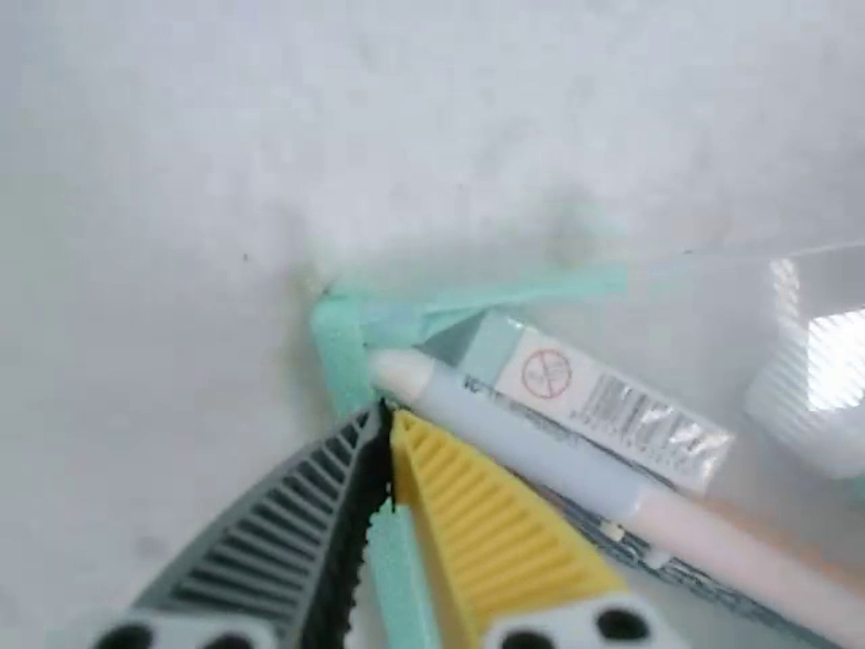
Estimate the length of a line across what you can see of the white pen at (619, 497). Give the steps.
Real size ≈ 1.5 cm
Endpoints: (608, 518), (634, 471)
Apparent size = √((634 − 608)² + (518 − 471)²) = 54 px
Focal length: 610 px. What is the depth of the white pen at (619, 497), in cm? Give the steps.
Distance from the camera = focal length × real size / apparent size = 610 × 1.5 / 54 = 16.9 cm
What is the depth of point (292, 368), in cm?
17.6
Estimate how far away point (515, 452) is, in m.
0.162
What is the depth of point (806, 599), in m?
0.171
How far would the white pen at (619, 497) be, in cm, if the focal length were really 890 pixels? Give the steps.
Distance from the camera = focal length × real size / apparent size = 890 × 1.5 / 54 = 24.7 cm
